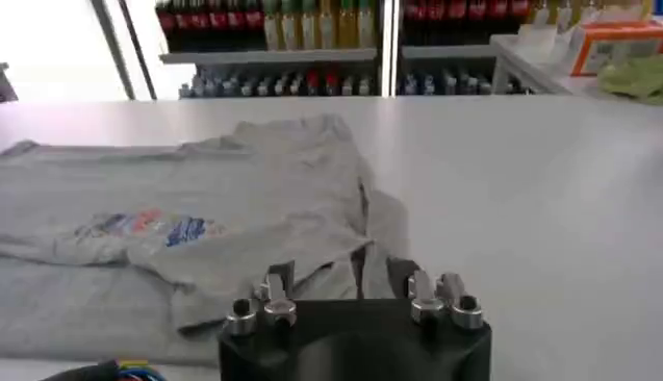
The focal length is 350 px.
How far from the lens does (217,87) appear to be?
4.875 ft

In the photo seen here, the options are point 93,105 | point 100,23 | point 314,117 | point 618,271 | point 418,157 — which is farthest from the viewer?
point 100,23

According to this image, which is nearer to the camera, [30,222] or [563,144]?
[30,222]

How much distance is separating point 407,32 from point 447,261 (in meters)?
1.199

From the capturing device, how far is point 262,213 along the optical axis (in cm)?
38.1

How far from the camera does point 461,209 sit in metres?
0.372

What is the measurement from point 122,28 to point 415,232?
2.362m

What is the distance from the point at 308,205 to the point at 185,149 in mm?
240

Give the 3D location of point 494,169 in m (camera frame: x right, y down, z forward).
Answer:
(0.209, -0.027, 0.437)

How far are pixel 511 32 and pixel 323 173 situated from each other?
1.194 metres

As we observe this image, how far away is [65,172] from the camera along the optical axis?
0.486m

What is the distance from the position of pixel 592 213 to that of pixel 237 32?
1.367m

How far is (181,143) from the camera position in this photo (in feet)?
1.773

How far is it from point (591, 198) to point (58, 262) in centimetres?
56.3

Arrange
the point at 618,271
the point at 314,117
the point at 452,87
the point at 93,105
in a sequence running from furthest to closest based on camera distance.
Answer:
the point at 452,87, the point at 93,105, the point at 314,117, the point at 618,271

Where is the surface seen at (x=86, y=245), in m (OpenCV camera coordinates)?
(-0.244, 0.054, 0.341)

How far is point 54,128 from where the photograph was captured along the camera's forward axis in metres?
0.633

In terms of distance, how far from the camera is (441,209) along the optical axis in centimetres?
37.3

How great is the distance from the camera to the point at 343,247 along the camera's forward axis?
31.4 centimetres

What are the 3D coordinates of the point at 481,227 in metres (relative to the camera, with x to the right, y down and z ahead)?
(0.153, 0.038, 0.348)

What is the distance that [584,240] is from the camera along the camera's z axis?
32.4 cm

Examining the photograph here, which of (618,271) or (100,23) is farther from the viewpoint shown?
(100,23)

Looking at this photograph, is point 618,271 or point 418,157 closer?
point 618,271
